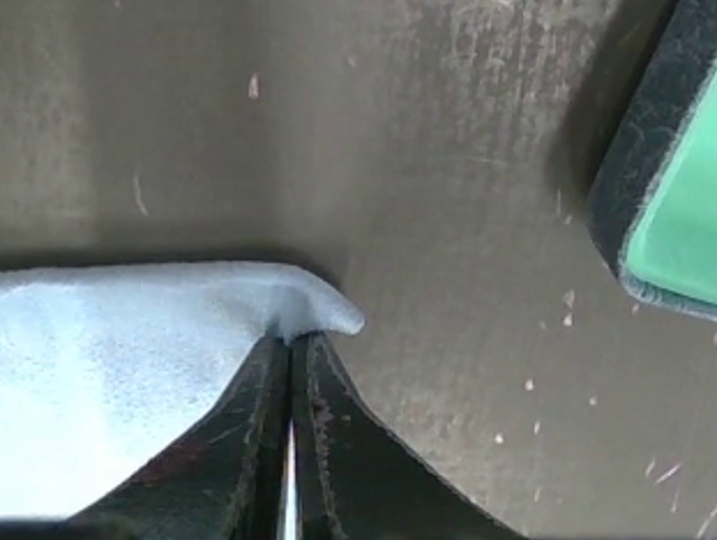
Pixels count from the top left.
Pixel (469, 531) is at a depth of 7.6 centimetres.
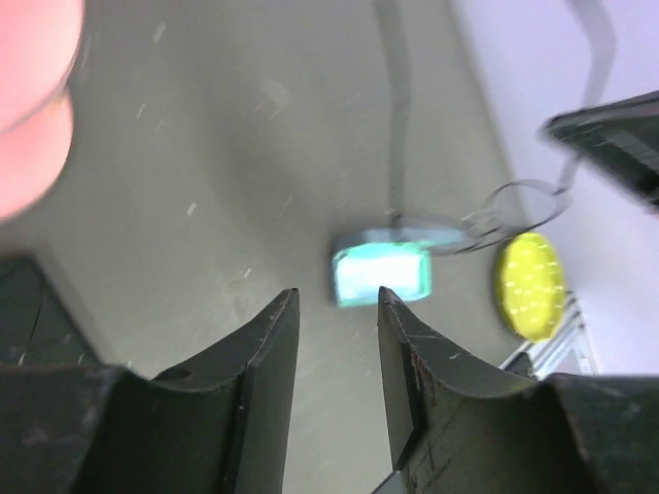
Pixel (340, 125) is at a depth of 53.7 centimetres.
